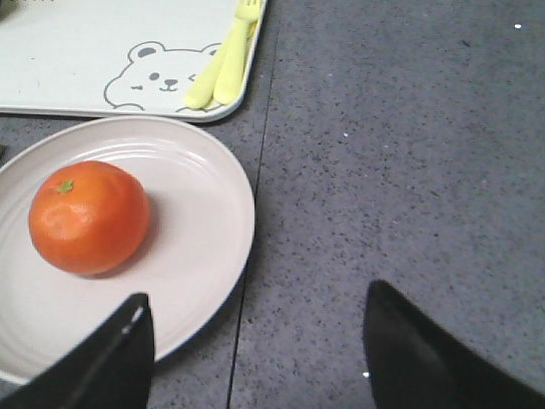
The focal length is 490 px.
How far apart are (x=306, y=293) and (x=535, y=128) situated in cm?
20.9

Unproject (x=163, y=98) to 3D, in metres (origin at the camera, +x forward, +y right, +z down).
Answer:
(0.417, -0.093, -0.091)

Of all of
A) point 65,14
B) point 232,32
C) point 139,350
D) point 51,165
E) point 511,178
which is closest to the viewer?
point 139,350

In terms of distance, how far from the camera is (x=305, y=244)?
31.8 cm

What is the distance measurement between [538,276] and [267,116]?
218 mm

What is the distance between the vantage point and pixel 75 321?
297 mm

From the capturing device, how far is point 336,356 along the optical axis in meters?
0.272

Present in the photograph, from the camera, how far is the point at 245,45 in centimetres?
44.1

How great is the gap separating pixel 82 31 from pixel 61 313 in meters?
0.316

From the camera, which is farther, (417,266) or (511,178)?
(511,178)

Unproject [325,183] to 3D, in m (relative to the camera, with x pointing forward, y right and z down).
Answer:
(0.346, 0.037, -0.015)

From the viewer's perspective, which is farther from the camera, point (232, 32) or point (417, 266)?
point (232, 32)

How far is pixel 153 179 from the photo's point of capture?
14.13 inches

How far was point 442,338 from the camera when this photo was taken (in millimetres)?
89

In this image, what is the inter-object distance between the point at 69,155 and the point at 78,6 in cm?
24.4

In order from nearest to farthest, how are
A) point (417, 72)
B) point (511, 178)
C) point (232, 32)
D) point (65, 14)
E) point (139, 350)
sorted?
point (139, 350), point (511, 178), point (417, 72), point (232, 32), point (65, 14)

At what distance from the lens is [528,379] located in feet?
0.841

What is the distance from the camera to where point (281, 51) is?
445 mm

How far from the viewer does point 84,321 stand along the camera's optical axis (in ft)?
0.973

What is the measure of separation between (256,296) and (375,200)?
0.103 meters

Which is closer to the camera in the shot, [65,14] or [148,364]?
[148,364]

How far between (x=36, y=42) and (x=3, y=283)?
11.24 inches

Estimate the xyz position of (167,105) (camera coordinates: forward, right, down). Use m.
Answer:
(0.410, -0.088, -0.083)
